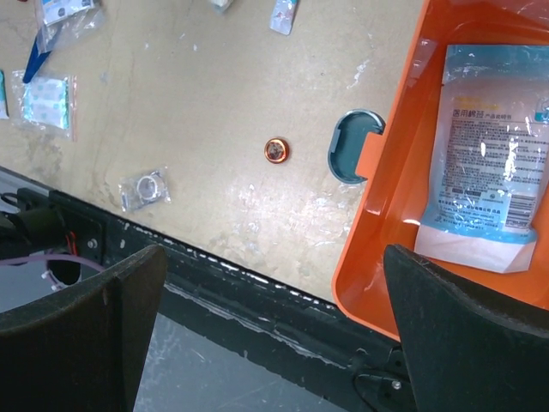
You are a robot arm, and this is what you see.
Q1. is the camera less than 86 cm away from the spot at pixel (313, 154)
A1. Yes

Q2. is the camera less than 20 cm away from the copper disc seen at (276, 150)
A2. No

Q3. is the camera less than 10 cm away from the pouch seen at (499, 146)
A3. No

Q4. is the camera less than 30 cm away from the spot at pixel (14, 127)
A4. No

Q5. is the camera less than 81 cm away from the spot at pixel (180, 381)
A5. Yes

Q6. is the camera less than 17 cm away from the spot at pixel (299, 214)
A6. No

